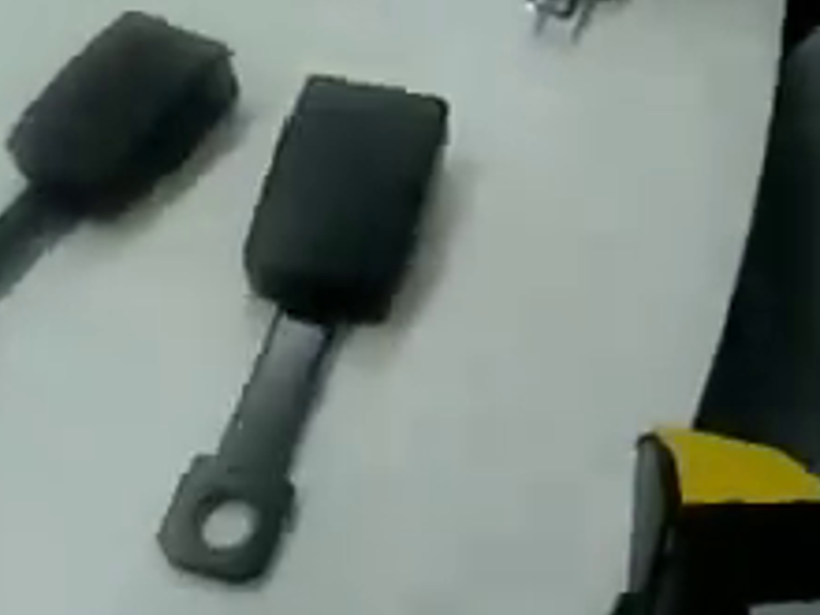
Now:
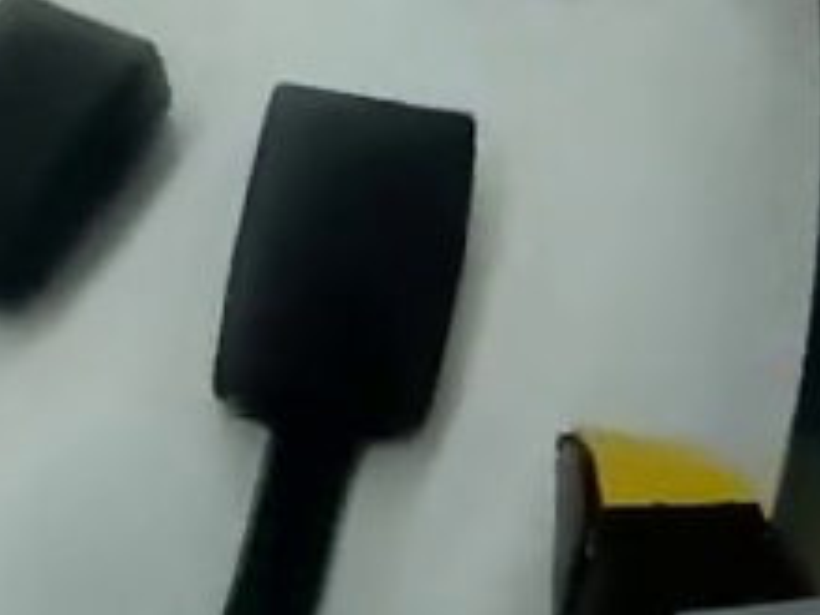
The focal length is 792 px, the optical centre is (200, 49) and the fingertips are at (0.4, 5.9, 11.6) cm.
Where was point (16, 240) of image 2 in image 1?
[116, 174]
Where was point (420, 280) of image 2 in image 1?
[395, 208]
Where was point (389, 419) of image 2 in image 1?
[362, 303]
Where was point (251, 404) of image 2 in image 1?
[267, 287]
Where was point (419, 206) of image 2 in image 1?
[399, 159]
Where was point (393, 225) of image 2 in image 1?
[378, 170]
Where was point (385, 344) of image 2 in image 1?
[363, 249]
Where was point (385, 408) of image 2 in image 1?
[357, 284]
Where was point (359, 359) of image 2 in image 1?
[344, 259]
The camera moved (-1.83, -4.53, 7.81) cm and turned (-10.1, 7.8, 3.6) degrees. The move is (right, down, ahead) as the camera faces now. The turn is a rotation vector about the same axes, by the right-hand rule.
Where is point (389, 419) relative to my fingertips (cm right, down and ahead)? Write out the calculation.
Same point in image 1: (362, 303)
Lens distortion: too large to triangulate
Depth: about 14.0 cm
Right of the camera: about 3.7 cm
Down from the camera: about 7.2 cm
Offset = (right, down, depth) - fingertips = (3.7, 7.2, 14.0) - (0.4, 5.9, 11.6) = (3.3, 1.3, 2.4) cm
Would closing now pinch that exact spot? no
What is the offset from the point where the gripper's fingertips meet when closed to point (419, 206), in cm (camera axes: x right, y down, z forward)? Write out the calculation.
Same point in image 1: (399, 159)
Lens distortion: small
Without the rotation = (399, 159) rotated by (10.1, -7.8, -3.6) degrees = (288, 9)
Parallax in y = 9 - 206 = -197 px
Pixels from centre = 9 - 49 = -40 px
Depth = (focal length * move down - pixels from centre * move ahead) / parallax = (792 * (-4.53) - (-40) * 7.81) / (-197) = (-3587.76 - (-312.4)) / (-197) = -3275.36 / (-197) = 16.6 cm
Right of the camera: about 4.8 cm
Down from the camera: about 3.4 cm
Offset = (right, down, depth) - fingertips = (4.8, 3.4, 16.6) - (0.4, 5.9, 11.6) = (4.4, -2.5, 5.0) cm
Would closing now pinch that exact spot? no
